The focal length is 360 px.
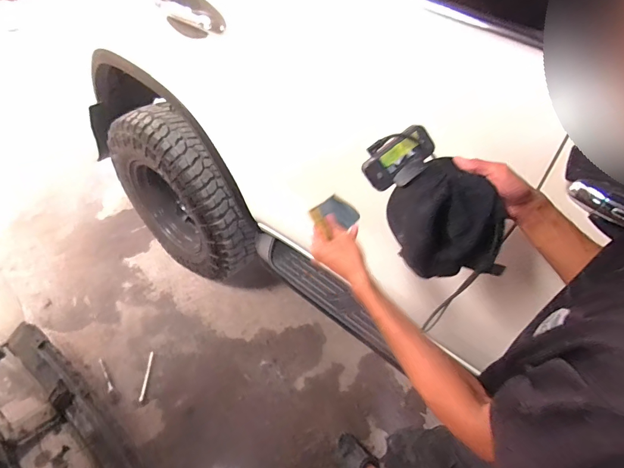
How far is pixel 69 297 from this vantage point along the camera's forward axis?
5.199 feet

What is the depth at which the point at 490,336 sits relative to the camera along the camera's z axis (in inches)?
33.67

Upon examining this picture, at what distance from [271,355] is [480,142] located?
116.8 cm

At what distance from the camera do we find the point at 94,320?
1.538 metres

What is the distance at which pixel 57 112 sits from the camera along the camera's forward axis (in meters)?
2.040

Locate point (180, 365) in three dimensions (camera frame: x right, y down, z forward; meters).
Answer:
(-0.537, 0.539, 1.454)

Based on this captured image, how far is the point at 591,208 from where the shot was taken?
0.553 metres

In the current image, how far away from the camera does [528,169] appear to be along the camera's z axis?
637 millimetres

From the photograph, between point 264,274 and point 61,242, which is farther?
point 61,242

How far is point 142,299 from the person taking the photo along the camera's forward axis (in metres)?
1.594

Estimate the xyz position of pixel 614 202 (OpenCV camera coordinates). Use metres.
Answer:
(0.444, -0.047, 0.522)

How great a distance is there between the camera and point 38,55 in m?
1.935

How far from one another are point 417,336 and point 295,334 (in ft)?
3.702

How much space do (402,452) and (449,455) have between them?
0.196 metres

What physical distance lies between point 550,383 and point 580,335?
0.052 meters

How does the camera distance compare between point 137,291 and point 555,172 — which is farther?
point 137,291

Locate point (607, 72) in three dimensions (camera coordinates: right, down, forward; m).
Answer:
(0.289, -0.158, 0.347)

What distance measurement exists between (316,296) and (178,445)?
0.681 metres

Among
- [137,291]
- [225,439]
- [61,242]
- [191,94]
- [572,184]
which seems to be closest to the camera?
[572,184]

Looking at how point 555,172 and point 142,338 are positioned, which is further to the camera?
point 142,338

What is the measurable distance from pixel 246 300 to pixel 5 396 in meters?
0.915

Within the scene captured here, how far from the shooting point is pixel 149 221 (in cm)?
167.7

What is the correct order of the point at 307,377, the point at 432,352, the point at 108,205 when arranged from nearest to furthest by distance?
1. the point at 432,352
2. the point at 307,377
3. the point at 108,205
